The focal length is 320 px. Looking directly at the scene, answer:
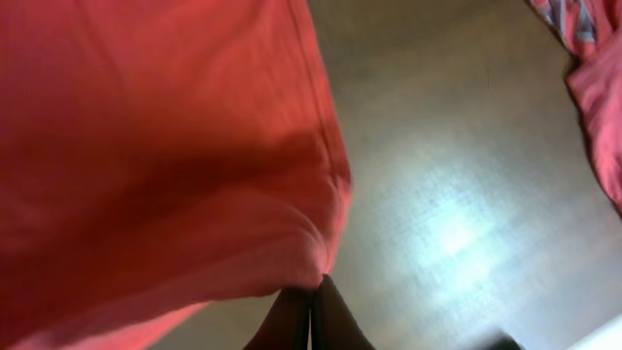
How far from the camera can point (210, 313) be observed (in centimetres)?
28.1

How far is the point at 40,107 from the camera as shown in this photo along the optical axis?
0.766 ft

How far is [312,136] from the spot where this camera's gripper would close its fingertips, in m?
0.189

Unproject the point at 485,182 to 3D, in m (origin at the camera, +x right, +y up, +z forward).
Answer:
(0.174, -0.008, 0.308)

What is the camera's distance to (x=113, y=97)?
241mm

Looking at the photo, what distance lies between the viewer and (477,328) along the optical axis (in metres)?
0.330

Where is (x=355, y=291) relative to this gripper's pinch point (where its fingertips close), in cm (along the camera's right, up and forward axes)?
(4.5, -7.7, 20.7)

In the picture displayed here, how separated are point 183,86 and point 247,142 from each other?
0.066 metres

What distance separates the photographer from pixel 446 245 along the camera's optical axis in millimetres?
311

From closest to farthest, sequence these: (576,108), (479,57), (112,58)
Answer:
(112,58)
(479,57)
(576,108)

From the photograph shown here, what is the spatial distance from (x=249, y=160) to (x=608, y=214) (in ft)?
1.264

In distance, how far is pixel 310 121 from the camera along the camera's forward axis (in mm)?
270

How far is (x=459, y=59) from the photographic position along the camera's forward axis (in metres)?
0.288

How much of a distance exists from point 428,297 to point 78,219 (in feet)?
1.056

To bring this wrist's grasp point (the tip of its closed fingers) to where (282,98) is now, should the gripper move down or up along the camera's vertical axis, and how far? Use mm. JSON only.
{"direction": "up", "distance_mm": 97}

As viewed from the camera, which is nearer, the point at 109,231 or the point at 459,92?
the point at 109,231

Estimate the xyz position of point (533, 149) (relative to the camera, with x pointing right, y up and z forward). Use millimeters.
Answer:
(225, 25, 312)

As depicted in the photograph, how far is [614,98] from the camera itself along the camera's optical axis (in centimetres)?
30.9

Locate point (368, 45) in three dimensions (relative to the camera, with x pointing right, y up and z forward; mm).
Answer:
(53, 112, 273)

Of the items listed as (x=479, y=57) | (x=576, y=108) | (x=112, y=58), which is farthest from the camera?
(x=576, y=108)

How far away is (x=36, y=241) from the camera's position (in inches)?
9.53

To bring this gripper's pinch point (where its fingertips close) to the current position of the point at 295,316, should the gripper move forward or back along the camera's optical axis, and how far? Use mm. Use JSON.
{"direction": "back", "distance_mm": 28}

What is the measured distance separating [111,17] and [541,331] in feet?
1.674

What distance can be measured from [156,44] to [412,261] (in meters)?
0.293

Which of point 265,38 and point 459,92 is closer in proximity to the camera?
point 265,38

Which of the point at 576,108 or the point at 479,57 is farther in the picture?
the point at 576,108

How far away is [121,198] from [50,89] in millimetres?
95
